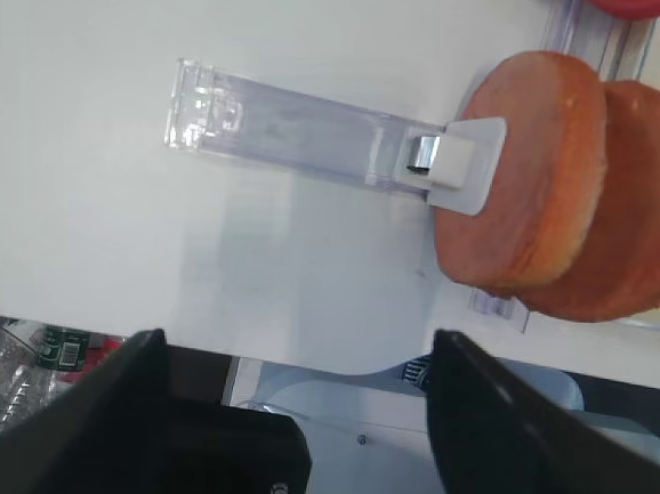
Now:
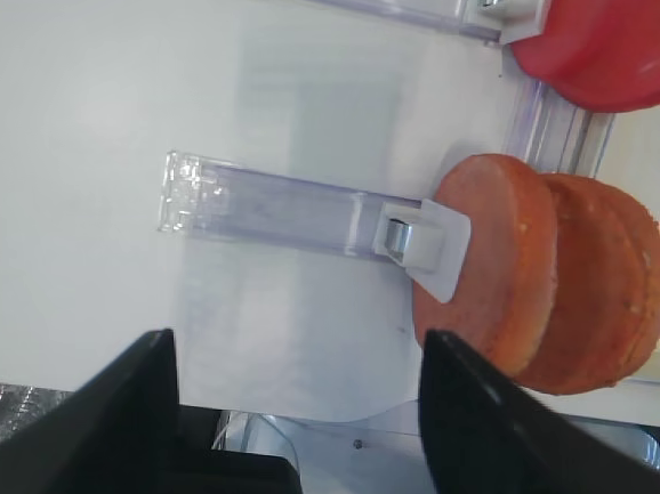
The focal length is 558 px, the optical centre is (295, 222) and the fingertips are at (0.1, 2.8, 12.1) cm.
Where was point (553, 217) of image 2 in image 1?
[602, 96]
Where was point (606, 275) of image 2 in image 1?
[653, 177]
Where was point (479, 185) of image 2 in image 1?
[515, 82]
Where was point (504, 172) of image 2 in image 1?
[545, 57]
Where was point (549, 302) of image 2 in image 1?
[598, 187]
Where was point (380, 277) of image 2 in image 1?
[400, 212]
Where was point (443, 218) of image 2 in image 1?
[473, 130]
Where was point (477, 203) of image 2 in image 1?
[513, 100]
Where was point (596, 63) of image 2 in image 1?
out of view
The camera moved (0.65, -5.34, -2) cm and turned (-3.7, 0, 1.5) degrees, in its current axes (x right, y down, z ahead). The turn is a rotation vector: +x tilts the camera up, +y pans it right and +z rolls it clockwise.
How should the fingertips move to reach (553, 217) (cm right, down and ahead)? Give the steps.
Same point in image 1: (602, 96)
Lens distortion: small
Corrected for the turn = (602, 96) rotated by (3.7, 0, -1.5) degrees = (603, 49)
Parallax in y = 49 - 217 = -168 px
Pixels from centre = 49 - 222 = -173 px
Depth = (focal length * move down - pixels from centre * move ahead) / parallax = (558 * (-5.34) - (-173) * (-2)) / (-168) = (-2979.72 - 346) / (-168) = -3325.72 / (-168) = 19.8 cm
Right of the camera = (x - centre x) * depth / focal length = (553 - 295) * 19.8 / 558 = 9.2 cm
Down from the camera = (y - centre y) * depth / focal length = (217 - 222) * 19.8 / 558 = -0.2 cm
From the fingertips = (right, down, depth) - fingertips = (9.2, -0.2, 19.8) - (0.1, 2.8, 12.1) = (9.1, -3.0, 7.7) cm
Between the fingers? no
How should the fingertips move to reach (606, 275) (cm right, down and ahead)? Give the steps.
Same point in image 1: (653, 177)
Lens distortion: small
Corrected for the turn = (653, 177) rotated by (3.7, 0, -1.5) degrees = (654, 131)
Parallax in y = 131 - 275 = -144 px
Pixels from centre = 131 - 222 = -91 px
Depth = (focal length * move down - pixels from centre * move ahead) / parallax = (558 * (-5.34) - (-91) * (-2)) / (-144) = (-2979.72 - 182) / (-144) = -3161.72 / (-144) = 22.0 cm
Right of the camera = (x - centre x) * depth / focal length = (606 - 295) * 22.0 / 558 = 12.3 cm
Down from the camera = (y - centre y) * depth / focal length = (275 - 222) * 22.0 / 558 = 2.1 cm
From the fingertips = (right, down, depth) - fingertips = (12.3, 2.1, 22.0) - (0.1, 2.8, 12.1) = (12.2, -0.7, 9.9) cm
Between the fingers? no
